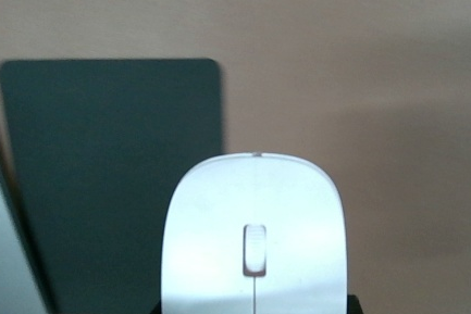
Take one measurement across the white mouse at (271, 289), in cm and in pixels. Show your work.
Real span ≈ 5.6 cm
Edges: (161, 289), (346, 289)
Span in pixels = 346 - 161 = 185 px
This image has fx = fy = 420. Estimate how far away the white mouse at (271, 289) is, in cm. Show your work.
Distance from the camera = focal length × real span / span in pixels = 420 × 5.6 / 185 = 12.7 cm
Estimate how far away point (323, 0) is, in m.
0.277
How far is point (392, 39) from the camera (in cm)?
28.2
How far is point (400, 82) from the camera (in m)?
0.289
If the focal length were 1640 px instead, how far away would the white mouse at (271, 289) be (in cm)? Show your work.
Distance from the camera = focal length × real span / span in pixels = 1640 × 5.6 / 185 = 49.6 cm
